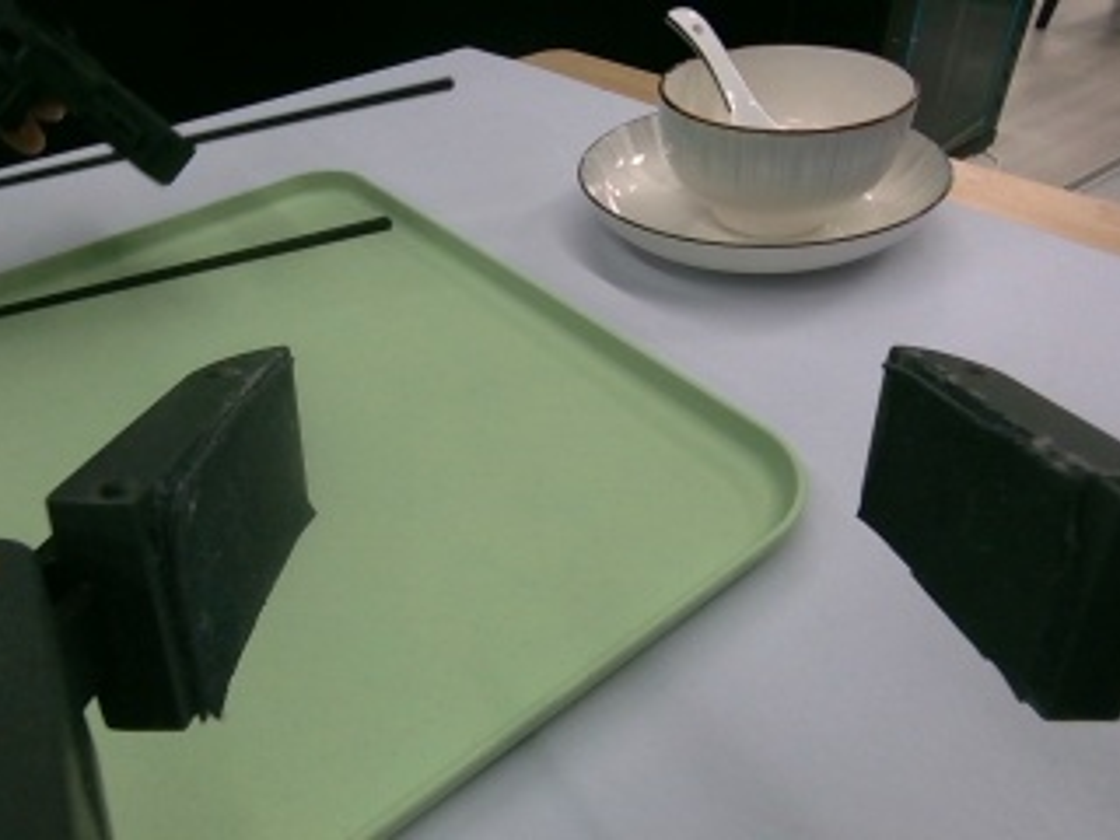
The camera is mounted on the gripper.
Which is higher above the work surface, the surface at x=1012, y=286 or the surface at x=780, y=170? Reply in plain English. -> The surface at x=780, y=170 is higher.
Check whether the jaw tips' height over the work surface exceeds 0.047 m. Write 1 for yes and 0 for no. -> 1.
